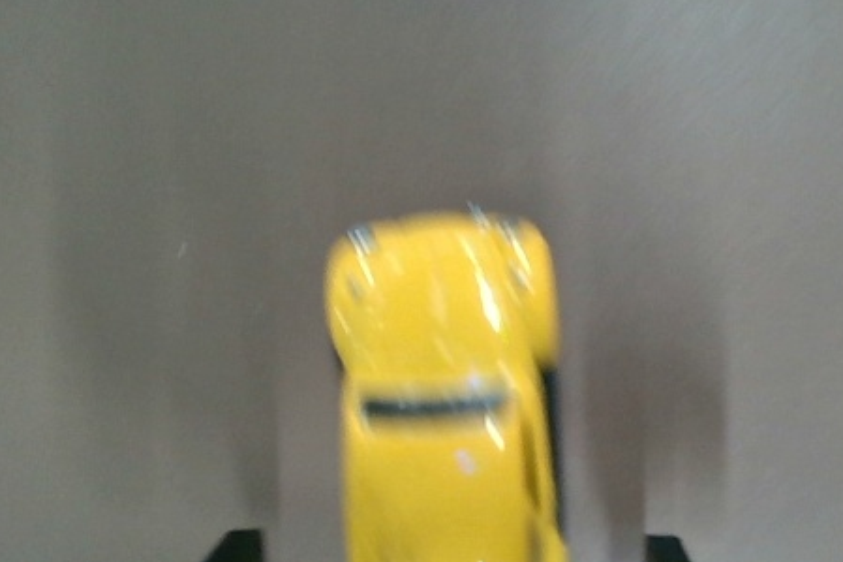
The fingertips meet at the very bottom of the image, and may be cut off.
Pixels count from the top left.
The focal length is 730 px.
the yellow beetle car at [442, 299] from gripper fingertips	7 cm
